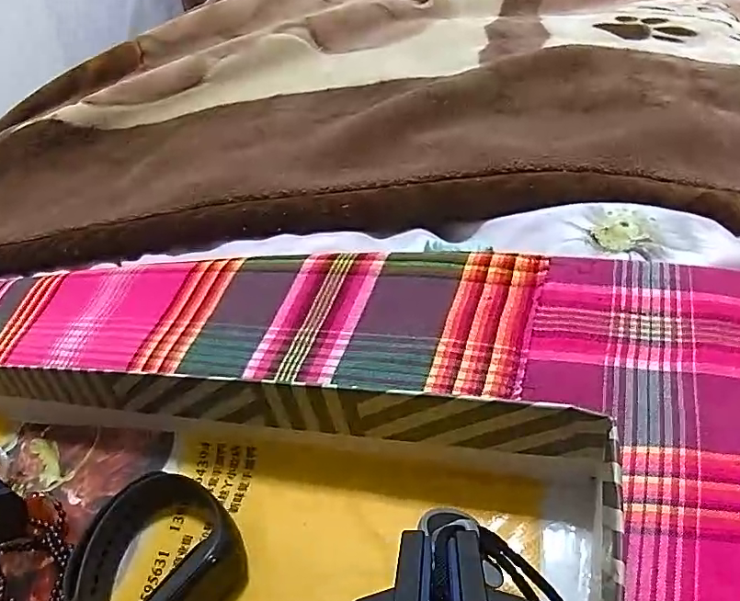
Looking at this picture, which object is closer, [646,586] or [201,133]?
[646,586]

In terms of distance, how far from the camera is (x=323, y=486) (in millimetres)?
173

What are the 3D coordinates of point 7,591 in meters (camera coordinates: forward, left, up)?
(0.166, 0.146, -0.103)

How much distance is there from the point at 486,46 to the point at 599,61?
0.446ft

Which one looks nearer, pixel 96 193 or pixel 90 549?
pixel 90 549

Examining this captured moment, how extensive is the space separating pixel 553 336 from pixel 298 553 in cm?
11.9

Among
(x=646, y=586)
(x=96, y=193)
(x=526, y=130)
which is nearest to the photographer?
(x=646, y=586)

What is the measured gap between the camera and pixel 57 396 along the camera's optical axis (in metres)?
0.217

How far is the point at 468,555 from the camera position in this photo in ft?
0.324

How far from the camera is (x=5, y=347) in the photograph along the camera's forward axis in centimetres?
30.1

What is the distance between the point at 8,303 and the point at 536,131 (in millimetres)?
412

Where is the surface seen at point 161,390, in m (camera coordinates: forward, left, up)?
(0.189, 0.074, -0.029)

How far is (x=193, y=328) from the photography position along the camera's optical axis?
0.258 meters

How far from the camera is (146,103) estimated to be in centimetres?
64.1

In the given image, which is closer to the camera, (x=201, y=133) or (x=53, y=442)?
(x=53, y=442)

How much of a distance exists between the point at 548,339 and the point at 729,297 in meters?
0.081

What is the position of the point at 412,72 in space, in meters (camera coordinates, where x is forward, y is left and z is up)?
(0.570, -0.039, 0.246)

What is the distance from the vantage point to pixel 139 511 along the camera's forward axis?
6.81 inches

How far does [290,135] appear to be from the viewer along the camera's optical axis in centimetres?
50.3

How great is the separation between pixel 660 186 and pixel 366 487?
0.964 ft

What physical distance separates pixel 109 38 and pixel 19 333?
6.176 ft

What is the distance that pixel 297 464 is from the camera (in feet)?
0.589

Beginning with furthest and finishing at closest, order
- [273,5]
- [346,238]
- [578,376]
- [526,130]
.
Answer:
[273,5] > [526,130] > [346,238] > [578,376]
